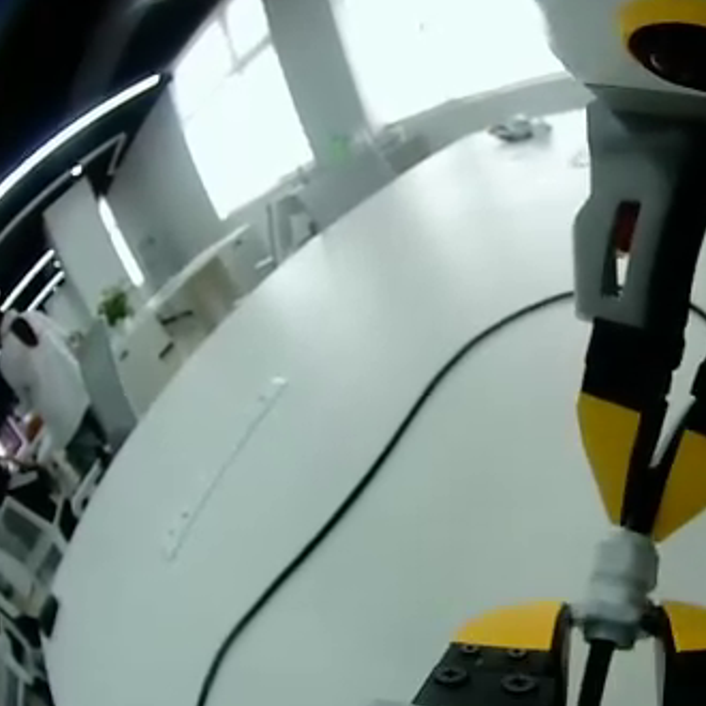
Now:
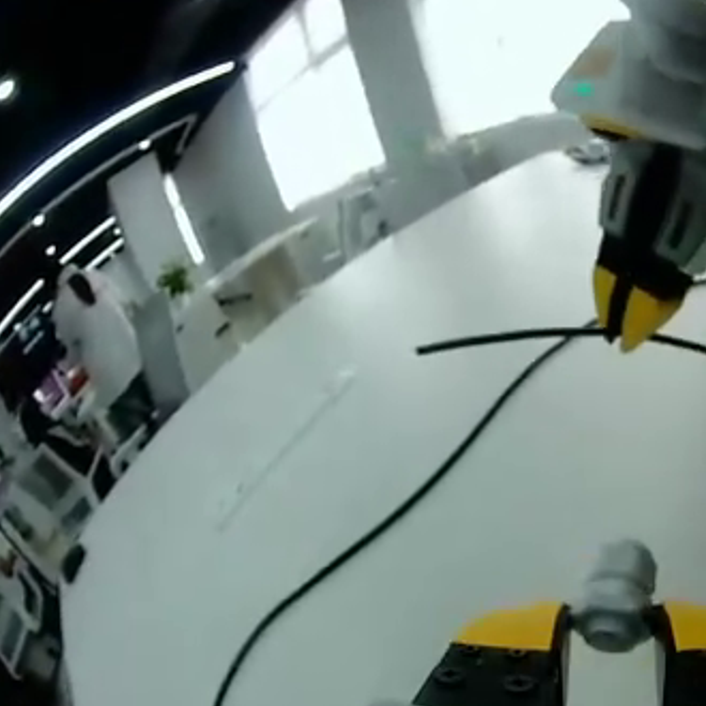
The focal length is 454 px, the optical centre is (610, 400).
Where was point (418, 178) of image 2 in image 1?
[345, 172]
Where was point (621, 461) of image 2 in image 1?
[551, 444]
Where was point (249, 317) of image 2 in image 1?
[190, 334]
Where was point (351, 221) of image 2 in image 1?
[281, 224]
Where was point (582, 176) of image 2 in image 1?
[507, 154]
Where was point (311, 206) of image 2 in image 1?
[242, 213]
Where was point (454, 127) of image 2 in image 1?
[379, 117]
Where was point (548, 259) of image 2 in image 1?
[473, 241]
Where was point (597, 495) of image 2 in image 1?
[529, 482]
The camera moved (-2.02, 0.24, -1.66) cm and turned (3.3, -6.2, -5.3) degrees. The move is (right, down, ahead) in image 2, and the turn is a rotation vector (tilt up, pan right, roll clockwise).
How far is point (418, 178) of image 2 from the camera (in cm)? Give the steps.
Match in image 1: (345, 172)
Lens distortion: too large to triangulate
Estimated depth ≈ 139.1 cm
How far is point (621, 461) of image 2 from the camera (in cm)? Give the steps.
Match in image 1: (551, 444)
Lens distortion: small
Corrected for the turn = (551, 444) rotated by (-3.3, 6.2, 5.3) degrees = (595, 467)
Shift in x = 595 − 621 = -26 px
Pixels from centre = 595 − 610 = -15 px
Depth = (focal length × move right − pixels from centre × move ahead) ÷ shift = (454 × (-2.02) − (-15) × (-1.66)) ÷ (-26) = (-917.08 − 24.9) ÷ (-26) = -941.98 ÷ (-26) = 36.2 cm
